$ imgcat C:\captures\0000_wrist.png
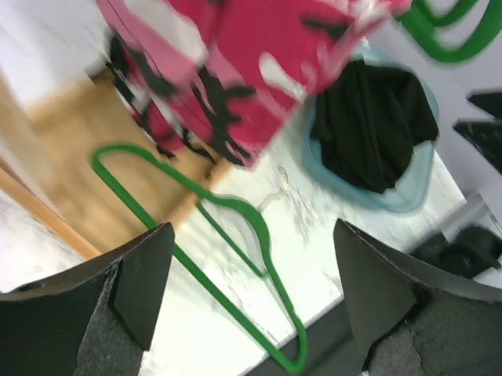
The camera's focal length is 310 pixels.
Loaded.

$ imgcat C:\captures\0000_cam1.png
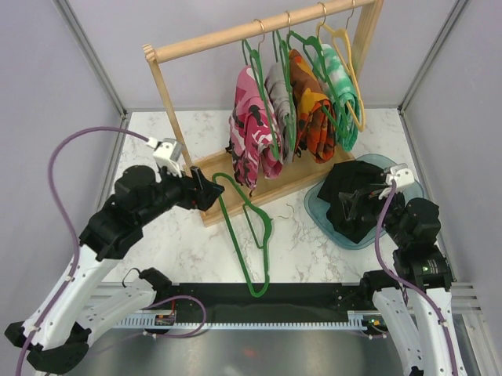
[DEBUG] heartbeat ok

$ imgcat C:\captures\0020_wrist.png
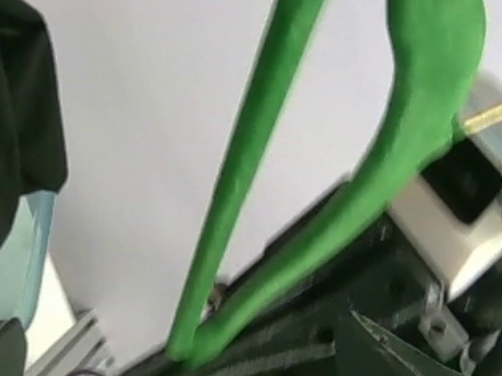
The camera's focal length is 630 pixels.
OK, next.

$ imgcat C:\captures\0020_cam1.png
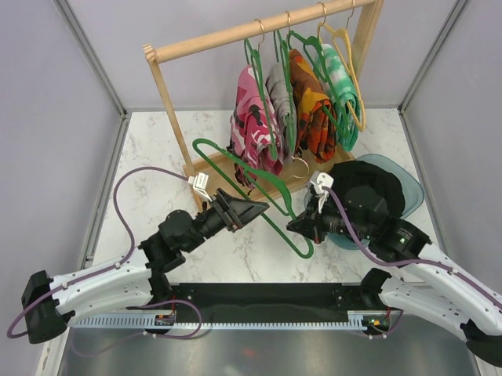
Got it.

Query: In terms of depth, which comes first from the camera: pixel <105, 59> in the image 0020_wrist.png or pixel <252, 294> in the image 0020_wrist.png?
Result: Pixel <252, 294> in the image 0020_wrist.png
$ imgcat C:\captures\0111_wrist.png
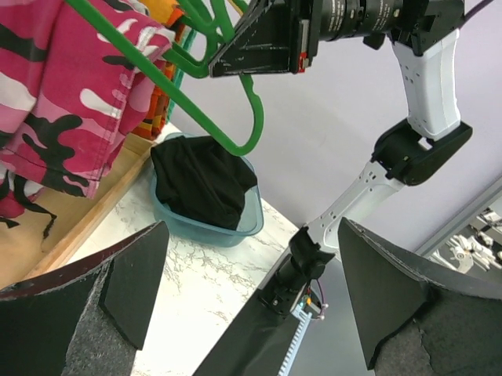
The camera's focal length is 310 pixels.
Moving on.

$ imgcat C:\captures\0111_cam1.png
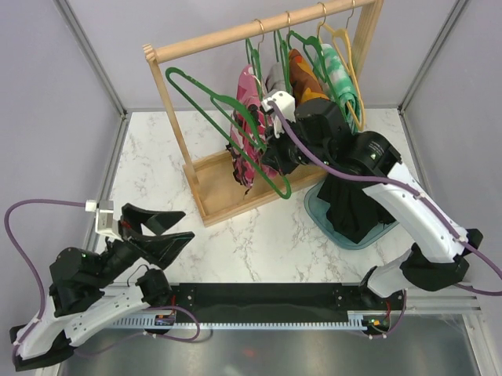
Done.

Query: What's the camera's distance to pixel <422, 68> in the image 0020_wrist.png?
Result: About 5.9 inches
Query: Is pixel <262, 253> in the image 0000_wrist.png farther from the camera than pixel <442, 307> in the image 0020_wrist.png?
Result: Yes
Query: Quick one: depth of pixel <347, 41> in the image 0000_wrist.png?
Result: About 8.4 inches
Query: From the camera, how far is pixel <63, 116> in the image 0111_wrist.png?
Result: About 13.1 inches
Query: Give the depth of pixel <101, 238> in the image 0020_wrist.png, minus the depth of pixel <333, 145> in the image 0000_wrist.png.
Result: 9.1 inches
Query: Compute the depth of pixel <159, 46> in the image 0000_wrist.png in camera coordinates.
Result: About 11.8 inches
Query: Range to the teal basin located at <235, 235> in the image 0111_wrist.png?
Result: About 23.8 inches
